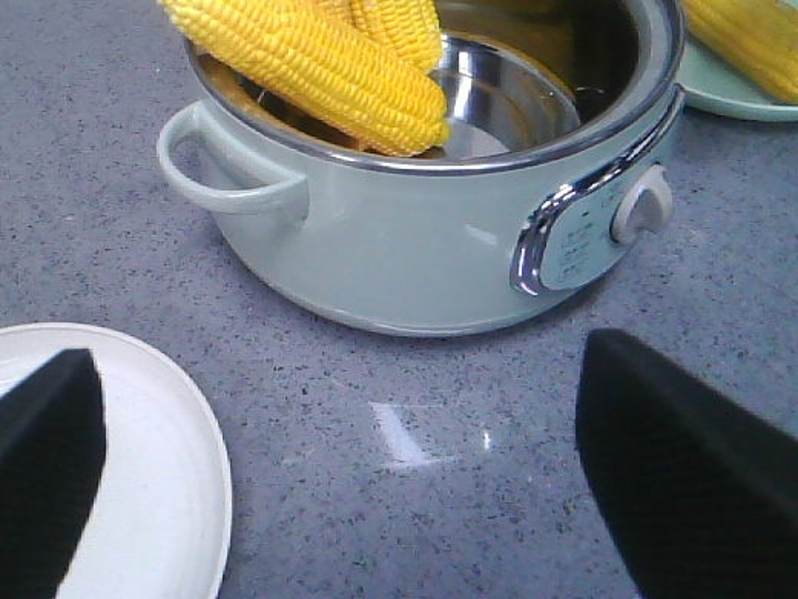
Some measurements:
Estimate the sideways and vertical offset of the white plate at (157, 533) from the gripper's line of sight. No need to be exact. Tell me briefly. 75 millimeters to the left and 183 millimeters down, roughly.
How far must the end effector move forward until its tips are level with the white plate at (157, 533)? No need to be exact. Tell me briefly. Approx. 150 millimeters.
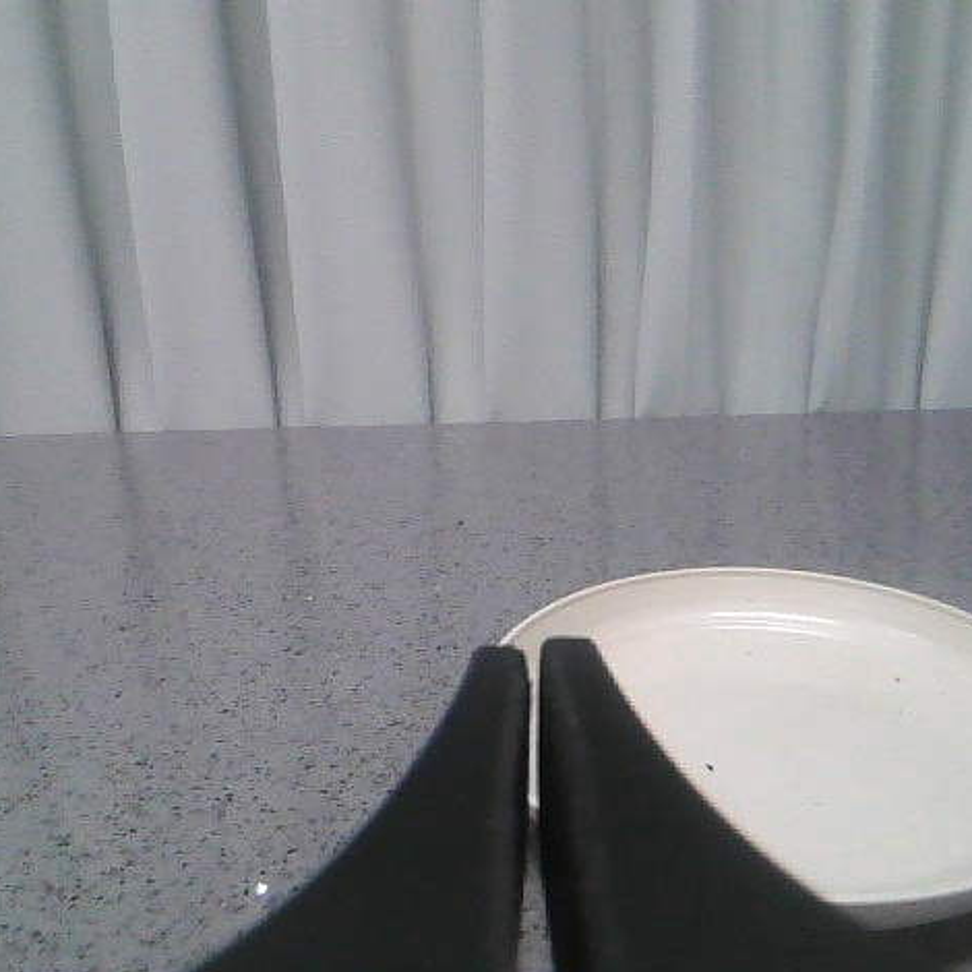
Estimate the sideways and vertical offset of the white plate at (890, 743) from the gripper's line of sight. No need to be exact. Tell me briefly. 123 millimeters to the right and 145 millimeters down, roughly.
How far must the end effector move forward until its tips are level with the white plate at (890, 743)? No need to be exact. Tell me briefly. Approx. 179 millimeters.
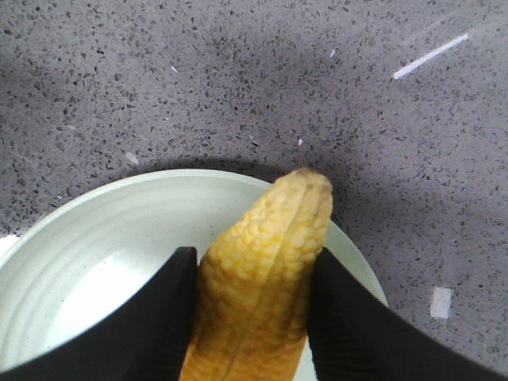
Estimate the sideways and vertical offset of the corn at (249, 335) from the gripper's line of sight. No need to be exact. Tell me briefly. 2 millimeters to the left and 5 millimeters down, roughly.
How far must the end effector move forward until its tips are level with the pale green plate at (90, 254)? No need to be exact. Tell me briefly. Approx. 61 millimeters.
